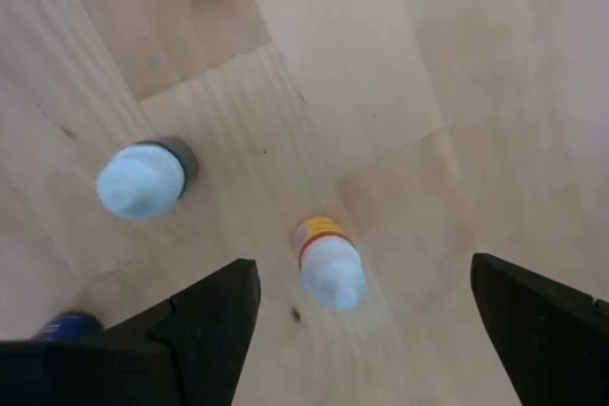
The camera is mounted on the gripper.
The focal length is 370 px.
How big a vertical shift, in the tool frame, aims the gripper at the small bottle at (146, 176)? Answer: You need 3.2 centimetres up.
left/right distance from the fingertips to the small bottle at (146, 176) Answer: 5.3 centimetres left to line up with the small bottle at (146, 176).
